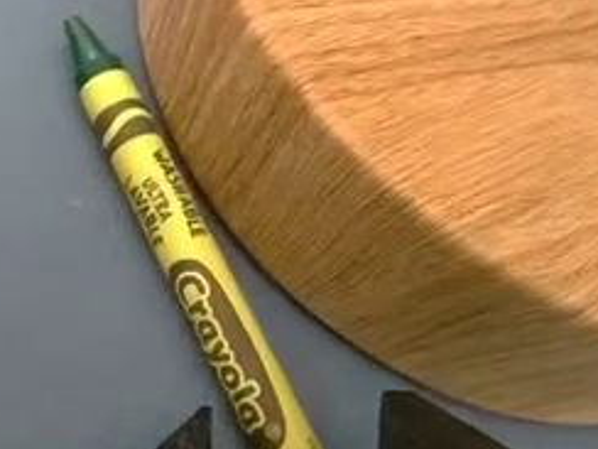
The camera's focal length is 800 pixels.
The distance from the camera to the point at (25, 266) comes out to 105 mm.
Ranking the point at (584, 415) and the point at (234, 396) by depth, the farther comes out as the point at (584, 415).
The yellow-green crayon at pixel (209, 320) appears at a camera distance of 107 mm.
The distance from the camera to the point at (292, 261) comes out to 113 mm.
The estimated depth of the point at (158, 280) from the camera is 113 mm.
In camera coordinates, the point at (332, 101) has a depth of 99 mm.
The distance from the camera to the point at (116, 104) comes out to 116 mm.
